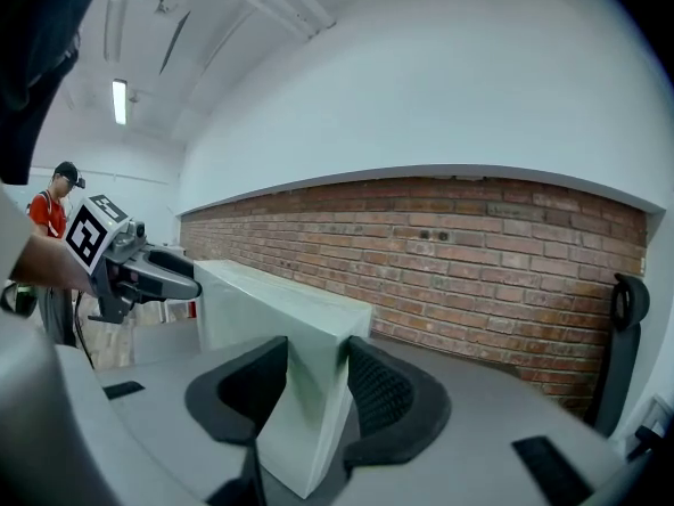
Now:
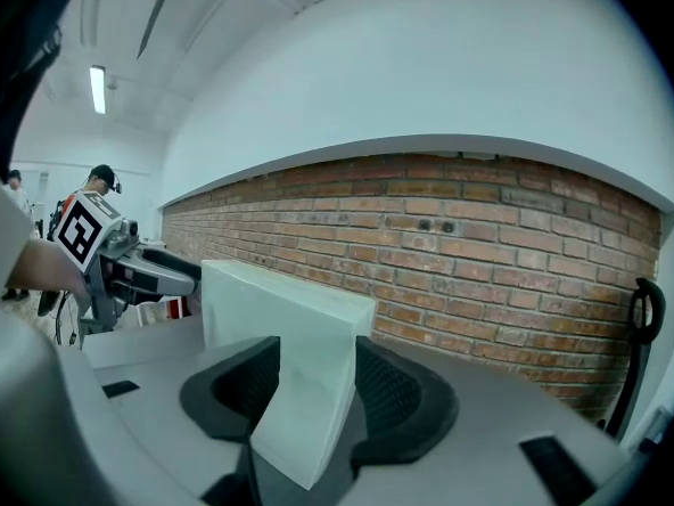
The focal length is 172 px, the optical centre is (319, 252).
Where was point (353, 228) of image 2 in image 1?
[367, 237]
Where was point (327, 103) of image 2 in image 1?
[345, 134]
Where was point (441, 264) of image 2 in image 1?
[438, 266]
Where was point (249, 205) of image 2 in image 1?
[275, 216]
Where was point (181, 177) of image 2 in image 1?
[204, 188]
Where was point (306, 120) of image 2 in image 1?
[328, 147]
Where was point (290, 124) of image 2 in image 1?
[314, 150]
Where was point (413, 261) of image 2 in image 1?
[416, 263]
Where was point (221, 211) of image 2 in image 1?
[246, 220]
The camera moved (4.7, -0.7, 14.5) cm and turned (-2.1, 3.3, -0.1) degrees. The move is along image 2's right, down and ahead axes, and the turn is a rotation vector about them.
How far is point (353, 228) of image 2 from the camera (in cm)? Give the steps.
Same point in image 1: (367, 237)
Lens distortion: small
Without the rotation = (367, 237) rotated by (2.1, -3.3, 0.1) degrees = (357, 231)
Shift in x = 357 − 353 = 4 px, too small to triangulate
Depth by eye ≈ 61.9 cm
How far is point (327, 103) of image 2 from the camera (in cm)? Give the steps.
Same point in image 1: (345, 134)
Lens distortion: too large to triangulate
Depth by eye ≈ 50.6 cm
